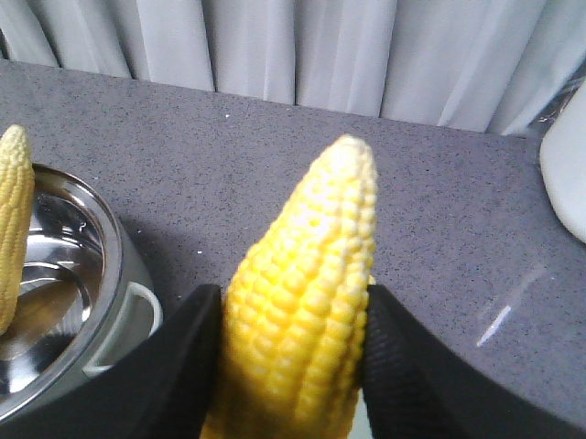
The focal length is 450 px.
> Roughly how far is the point at column 373, row 51 from the point at column 276, row 294 in the actual scene? A rough figure will do. Reply in plain English.
Approximately 53 centimetres.
> distance camera the point at column 519, row 224
A rough figure will do. Reply in plain English.
The camera is 52 centimetres from the point at column 519, row 224.
> Which is the more distant of the point at column 500, row 213 and the point at column 311, row 58? Reply in plain English.
The point at column 311, row 58 is the more distant one.
> If I'm looking through this camera, how far away is the point at column 477, row 279? A rough figure will do. Reply in plain English.
The camera is 48 centimetres from the point at column 477, row 279.
> depth from camera for the point at column 373, row 51
A rough figure will do. Reply in plain English.
Its depth is about 58 centimetres.
> is the point at column 276, row 294 further away than 5.2 centimetres from cam
(yes/no)
yes
> Camera distance of the point at column 294, row 425? A rough figure will do. Reply in plain English.
It's about 10 centimetres away.
